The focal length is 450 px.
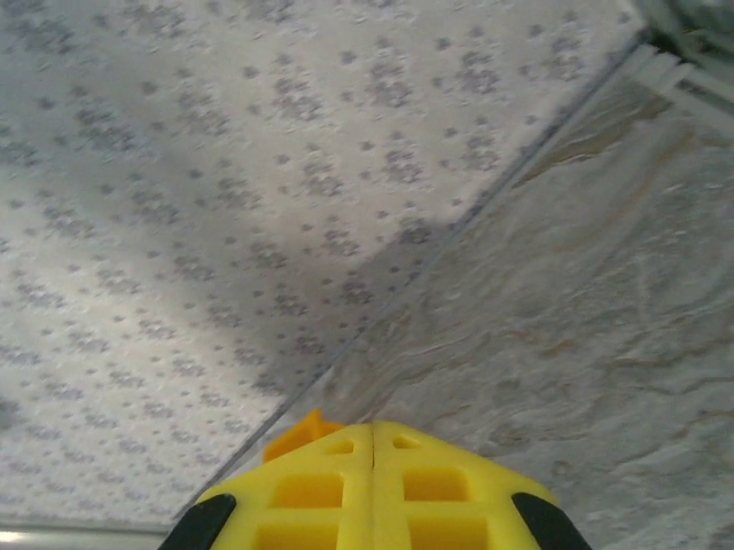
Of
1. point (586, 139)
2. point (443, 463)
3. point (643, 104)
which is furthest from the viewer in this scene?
point (586, 139)

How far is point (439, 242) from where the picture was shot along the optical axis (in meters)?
0.552

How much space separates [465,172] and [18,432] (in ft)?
2.427

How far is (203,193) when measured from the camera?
0.457 m

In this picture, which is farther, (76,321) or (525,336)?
(76,321)

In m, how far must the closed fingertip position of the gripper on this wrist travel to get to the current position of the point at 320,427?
0.396

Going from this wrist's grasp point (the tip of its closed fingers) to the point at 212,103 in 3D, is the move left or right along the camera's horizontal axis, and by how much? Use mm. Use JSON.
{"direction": "left", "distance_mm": 141}

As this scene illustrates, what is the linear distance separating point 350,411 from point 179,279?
26.3 cm

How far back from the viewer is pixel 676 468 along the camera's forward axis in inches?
10.68

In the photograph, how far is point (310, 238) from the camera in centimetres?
51.9

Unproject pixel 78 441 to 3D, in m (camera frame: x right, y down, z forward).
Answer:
(-0.461, 0.264, 0.704)

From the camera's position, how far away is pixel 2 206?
16.93 inches

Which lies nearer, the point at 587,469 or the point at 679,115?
the point at 587,469

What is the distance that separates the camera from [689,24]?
0.391 metres

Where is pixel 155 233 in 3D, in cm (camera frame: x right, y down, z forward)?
(-22.9, -4.5, 47.8)

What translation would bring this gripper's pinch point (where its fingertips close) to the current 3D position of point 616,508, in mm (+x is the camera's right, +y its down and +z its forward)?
(160, 116, 195)

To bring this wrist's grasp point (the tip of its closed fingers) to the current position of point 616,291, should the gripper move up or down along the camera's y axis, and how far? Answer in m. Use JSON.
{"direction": "up", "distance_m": 0.023}

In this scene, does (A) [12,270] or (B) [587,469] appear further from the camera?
(A) [12,270]

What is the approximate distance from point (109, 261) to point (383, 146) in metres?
0.326

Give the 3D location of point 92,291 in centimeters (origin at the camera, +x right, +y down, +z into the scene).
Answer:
(-32.1, 1.9, 51.6)

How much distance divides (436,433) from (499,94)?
0.340 meters

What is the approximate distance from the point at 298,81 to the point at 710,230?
0.344m

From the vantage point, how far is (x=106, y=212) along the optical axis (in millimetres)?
453

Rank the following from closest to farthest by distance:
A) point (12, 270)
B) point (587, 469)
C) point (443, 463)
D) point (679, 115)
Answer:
1. point (443, 463)
2. point (587, 469)
3. point (679, 115)
4. point (12, 270)

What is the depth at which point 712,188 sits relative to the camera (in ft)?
1.022

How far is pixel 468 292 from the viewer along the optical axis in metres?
0.470
